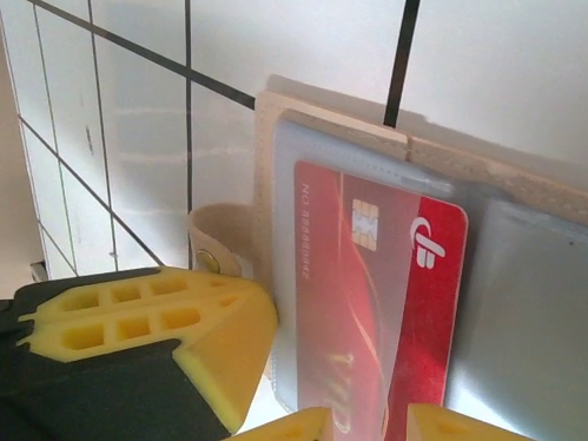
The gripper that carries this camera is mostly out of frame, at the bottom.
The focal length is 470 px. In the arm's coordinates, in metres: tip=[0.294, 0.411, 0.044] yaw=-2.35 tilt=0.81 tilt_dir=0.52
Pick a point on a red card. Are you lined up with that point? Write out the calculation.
Red card: at (378, 324)
Going straight down, the gripper lands at: (432, 390)
Offset right in the image ~ -0.016 m
Offset up in the image ~ 0.012 m
Image right, in the arm's axes = (cos(yaw), sin(yaw)) = (cos(-2.35), sin(-2.35)) = (-0.703, -0.711)
Image up, in the arm's axes = (-sin(yaw), cos(yaw)) = (0.711, -0.703)
Move = offset right * image right + offset up * image up = -0.016 * (-0.703, -0.711) + 0.012 * (0.711, -0.703) = (0.020, 0.003) m
Target = tip + move = (0.294, 0.411) + (0.020, 0.003) = (0.314, 0.414) m
Length of the move = sqrt(0.020**2 + 0.003**2) = 0.02022 m
Lined up (within 0.02 m)? 0.02022 >= 0.02, so no
